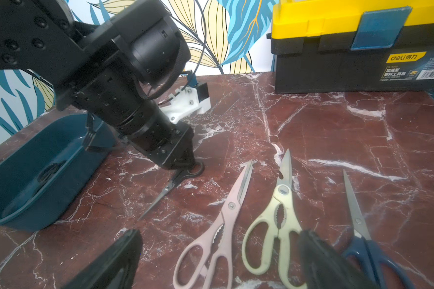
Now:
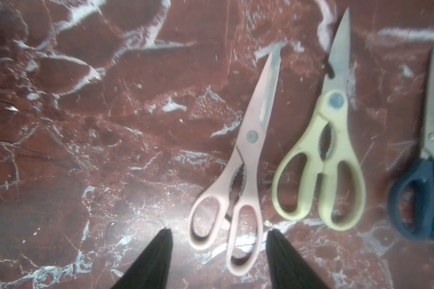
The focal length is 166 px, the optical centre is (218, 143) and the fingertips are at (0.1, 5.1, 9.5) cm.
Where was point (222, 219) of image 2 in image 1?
[202, 265]
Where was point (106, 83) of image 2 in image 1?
[159, 171]
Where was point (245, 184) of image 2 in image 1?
[223, 237]
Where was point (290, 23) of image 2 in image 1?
[259, 153]
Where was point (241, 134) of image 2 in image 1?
[225, 203]
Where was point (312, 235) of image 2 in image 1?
out of view
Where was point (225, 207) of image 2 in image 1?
[206, 255]
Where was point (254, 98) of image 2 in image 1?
[235, 185]
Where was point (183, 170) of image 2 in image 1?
[185, 225]
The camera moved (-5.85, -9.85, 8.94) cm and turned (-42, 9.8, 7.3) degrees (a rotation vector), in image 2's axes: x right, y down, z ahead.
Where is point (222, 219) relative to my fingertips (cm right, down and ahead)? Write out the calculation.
Match in image 1: (202, 265)
Lens distortion: small
Without the rotation = (202, 265) rotated by (42, -9.8, -7.3) degrees = (183, 130)
Shift in y = 130 - 219 = -89 px
Pixels from centre = 130 - 143 = -13 px
Depth = (focal length * move down - pixels from centre * move ahead) / shift = (166 * (-9.85) - (-13) * 8.94) / (-89) = (-1635.1 - (-116.22)) / (-89) = -1518.88 / (-89) = 17.1 cm
Right of the camera ≈ 0.5 cm
Down from the camera ≈ 7.3 cm
Offset = (right, down, depth) - fingertips = (0.5, 7.3, 17.1) - (0.1, 5.1, 9.5) = (0.4, 2.2, 7.6) cm
Between the fingers? no
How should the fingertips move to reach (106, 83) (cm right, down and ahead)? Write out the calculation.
Match in image 1: (159, 171)
Lens distortion: small, but non-square pixels can throw off triangulation
Depth ≈ 17.8 cm
Right of the camera ≈ -12.0 cm
Down from the camera ≈ -6.0 cm
Offset = (right, down, depth) - fingertips = (-12.0, -6.0, 17.8) - (0.1, 5.1, 9.5) = (-12.1, -11.1, 8.3) cm
Between the fingers? no
